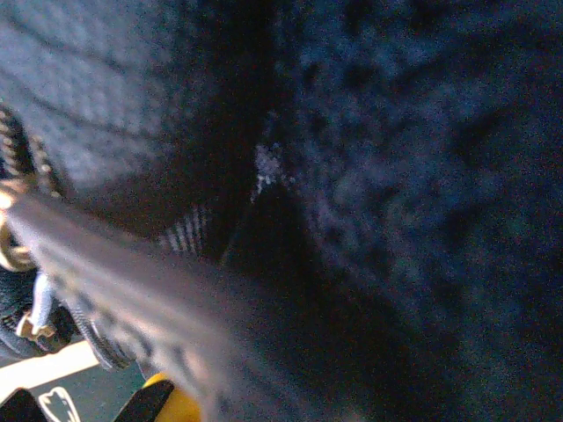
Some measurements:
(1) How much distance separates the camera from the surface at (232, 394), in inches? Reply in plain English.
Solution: The surface at (232, 394) is at a depth of 2.3 in.
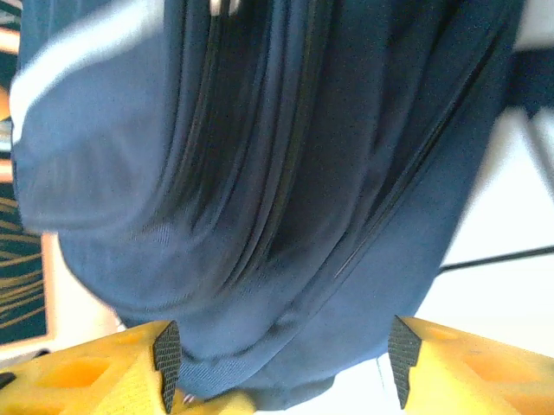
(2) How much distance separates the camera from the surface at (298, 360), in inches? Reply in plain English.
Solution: The surface at (298, 360) is at a depth of 6.5 in.
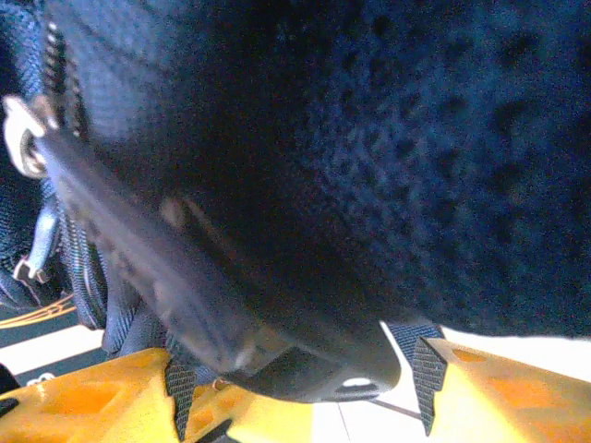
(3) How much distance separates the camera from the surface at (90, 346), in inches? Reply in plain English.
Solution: The surface at (90, 346) is at a depth of 22.9 in.
